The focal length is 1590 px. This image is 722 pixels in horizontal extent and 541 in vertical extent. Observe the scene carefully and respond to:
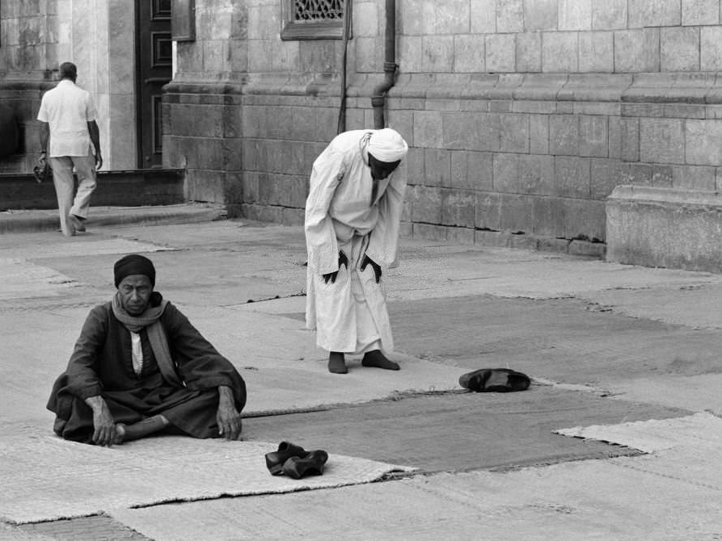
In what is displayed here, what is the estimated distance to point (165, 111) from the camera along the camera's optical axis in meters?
19.6

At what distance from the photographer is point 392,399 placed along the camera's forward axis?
318 inches

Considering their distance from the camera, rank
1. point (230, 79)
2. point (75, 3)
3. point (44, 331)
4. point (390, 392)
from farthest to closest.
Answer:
point (75, 3), point (230, 79), point (44, 331), point (390, 392)

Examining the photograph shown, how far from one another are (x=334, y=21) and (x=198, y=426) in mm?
10286

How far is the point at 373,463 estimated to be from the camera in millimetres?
6500

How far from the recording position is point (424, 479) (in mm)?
6285

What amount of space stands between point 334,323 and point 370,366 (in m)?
0.37

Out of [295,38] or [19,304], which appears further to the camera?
[295,38]

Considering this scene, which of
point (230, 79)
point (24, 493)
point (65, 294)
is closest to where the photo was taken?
point (24, 493)

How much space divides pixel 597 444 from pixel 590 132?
715cm

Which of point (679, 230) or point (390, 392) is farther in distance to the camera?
point (679, 230)

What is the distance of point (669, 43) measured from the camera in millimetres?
12770

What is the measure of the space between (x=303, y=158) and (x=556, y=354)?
849cm

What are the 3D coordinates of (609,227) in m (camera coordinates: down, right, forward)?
(-0.36, 2.09, 13.36)

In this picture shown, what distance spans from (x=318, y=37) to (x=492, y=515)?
1180cm

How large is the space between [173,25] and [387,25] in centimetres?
439

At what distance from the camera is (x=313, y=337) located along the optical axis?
989 centimetres

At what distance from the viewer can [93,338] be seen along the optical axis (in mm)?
7091

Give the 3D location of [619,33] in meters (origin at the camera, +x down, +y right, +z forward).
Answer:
(-2.00, 2.18, 13.39)

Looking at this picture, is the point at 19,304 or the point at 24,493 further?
the point at 19,304

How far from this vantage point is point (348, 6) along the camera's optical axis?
16391 millimetres

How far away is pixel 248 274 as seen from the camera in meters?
13.3

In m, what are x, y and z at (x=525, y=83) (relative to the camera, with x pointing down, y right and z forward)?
(-1.70, 1.49, 14.41)
